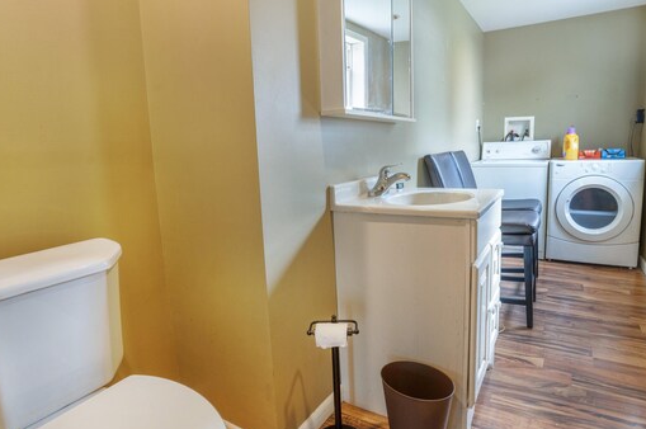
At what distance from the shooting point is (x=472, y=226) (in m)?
1.30

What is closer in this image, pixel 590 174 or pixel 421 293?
pixel 421 293

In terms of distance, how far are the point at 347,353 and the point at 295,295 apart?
0.44m

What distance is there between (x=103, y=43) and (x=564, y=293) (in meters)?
3.01

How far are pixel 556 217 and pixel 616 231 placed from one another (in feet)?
1.41

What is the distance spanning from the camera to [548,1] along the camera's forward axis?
3.23 metres

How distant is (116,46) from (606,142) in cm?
411

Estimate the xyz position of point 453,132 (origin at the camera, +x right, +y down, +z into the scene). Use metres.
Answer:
(1.05, -0.66, 3.11)

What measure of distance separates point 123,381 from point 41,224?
0.51 meters

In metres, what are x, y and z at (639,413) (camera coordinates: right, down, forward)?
(1.24, 0.78, 1.53)

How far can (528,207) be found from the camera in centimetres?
279

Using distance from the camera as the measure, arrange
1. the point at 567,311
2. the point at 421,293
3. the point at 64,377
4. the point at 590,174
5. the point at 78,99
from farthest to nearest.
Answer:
1. the point at 590,174
2. the point at 567,311
3. the point at 421,293
4. the point at 78,99
5. the point at 64,377

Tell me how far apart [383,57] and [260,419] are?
1.56 m

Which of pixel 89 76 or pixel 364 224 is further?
pixel 364 224

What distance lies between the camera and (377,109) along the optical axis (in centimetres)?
173

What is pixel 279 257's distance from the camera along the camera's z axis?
1296 millimetres

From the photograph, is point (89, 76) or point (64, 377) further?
point (89, 76)

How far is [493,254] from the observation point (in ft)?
5.43

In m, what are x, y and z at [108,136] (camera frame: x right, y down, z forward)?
(-0.70, -0.26, 1.30)

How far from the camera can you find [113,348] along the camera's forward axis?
1120 mm

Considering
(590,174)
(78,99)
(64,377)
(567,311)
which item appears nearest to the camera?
(64,377)

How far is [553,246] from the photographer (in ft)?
11.1

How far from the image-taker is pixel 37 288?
2.96 ft
